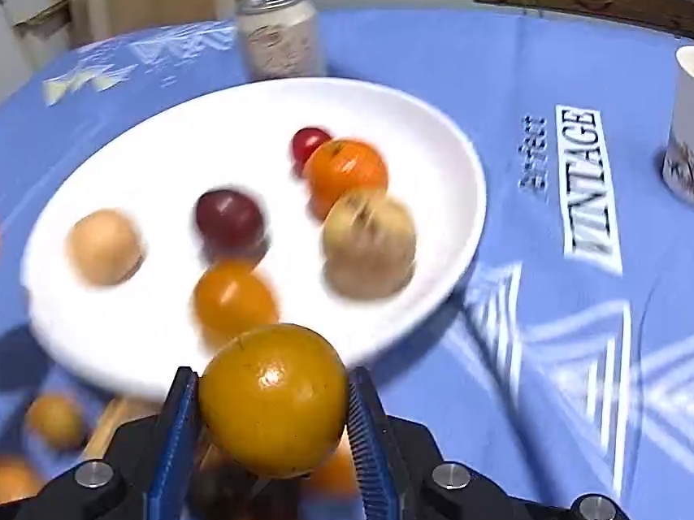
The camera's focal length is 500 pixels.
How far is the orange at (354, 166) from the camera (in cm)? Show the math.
True span ≈ 4.0 cm
Edge pixels: (310, 188), (379, 154)
Span in pixels = √((379 − 310)² + (188 − 154)²) = 77 px
Depth = focal length × true span / span in pixels = 500 × 4.0 / 77 = 26.0 cm
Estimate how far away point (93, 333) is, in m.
0.237
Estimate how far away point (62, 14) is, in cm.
141.0
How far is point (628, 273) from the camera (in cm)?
21.0
